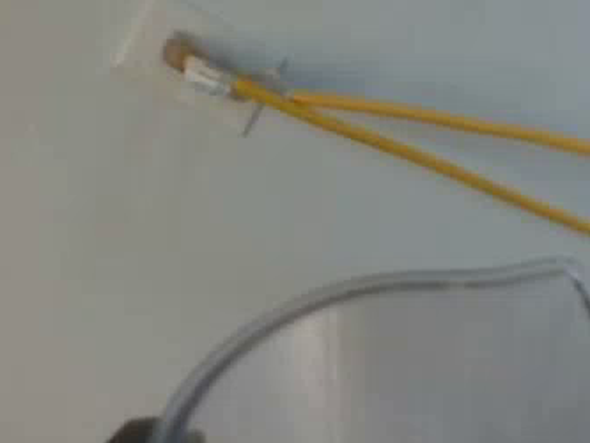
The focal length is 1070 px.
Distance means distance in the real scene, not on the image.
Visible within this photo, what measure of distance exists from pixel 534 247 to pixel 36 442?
1.620ft

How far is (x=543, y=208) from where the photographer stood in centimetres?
99.0

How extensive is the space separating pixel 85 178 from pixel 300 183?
0.185 m

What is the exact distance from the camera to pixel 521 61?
99.2cm

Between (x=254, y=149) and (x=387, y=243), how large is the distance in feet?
0.509

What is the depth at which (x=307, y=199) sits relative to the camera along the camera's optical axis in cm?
98.1

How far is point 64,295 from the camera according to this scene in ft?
3.136

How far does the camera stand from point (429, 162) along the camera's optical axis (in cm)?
97.5

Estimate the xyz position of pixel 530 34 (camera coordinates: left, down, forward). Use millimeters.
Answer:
(-218, -174, 987)

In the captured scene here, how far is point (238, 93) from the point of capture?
87.7 cm

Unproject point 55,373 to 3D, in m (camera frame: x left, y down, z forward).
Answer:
(0.210, 0.134, 0.971)

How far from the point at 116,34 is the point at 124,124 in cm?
7.5

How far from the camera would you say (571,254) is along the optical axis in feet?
3.303

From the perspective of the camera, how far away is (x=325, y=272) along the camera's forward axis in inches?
39.39

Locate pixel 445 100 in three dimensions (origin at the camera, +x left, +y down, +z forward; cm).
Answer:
(-13.9, -11.2, 98.6)

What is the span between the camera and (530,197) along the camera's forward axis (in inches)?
38.98

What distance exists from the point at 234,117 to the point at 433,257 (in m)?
0.232

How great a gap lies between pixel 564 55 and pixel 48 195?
0.482m
